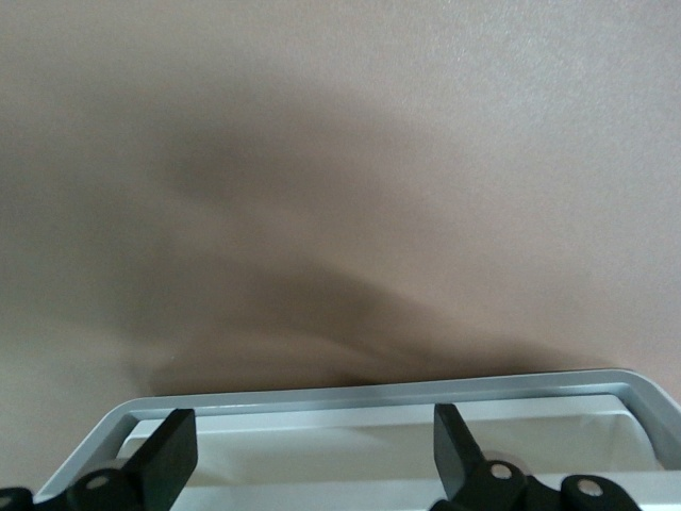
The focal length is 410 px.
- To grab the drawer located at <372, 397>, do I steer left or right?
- Right.
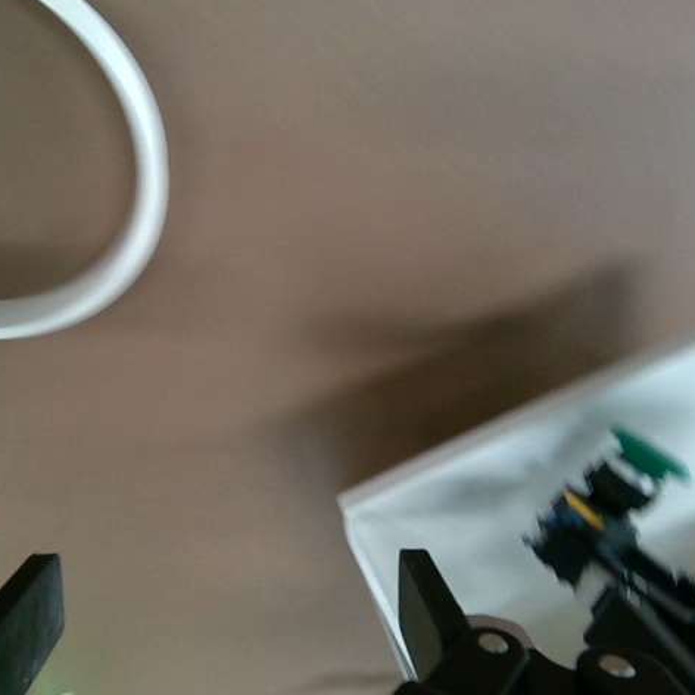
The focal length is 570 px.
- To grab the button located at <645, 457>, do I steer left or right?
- Right.
